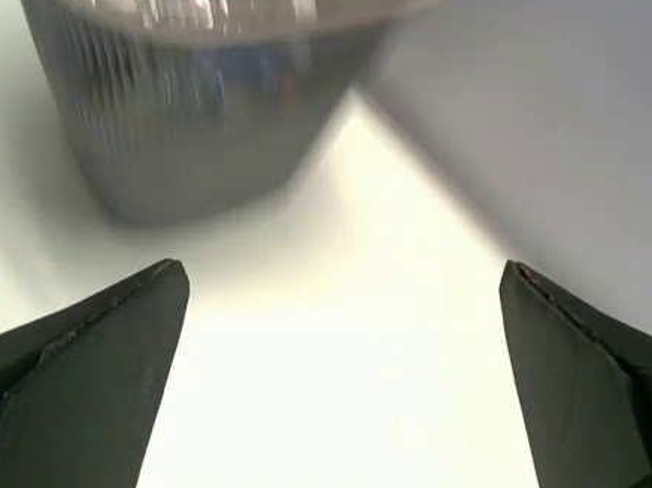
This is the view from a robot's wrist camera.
- How much distance separates the camera from the point at (314,333)?
- 20.8 inches.
- For the point at (126,127) and the point at (394,369), which is farther from the camera?
- The point at (394,369).
- How far does the point at (375,81) lie from the point of view of this shot?
- 25.7 inches.
- What depth would a depth sensor at the camera report for the point at (154,11)?
- 10.3 inches.
- What distance is the point at (193,469) from the camera at?
- 18.2 inches.
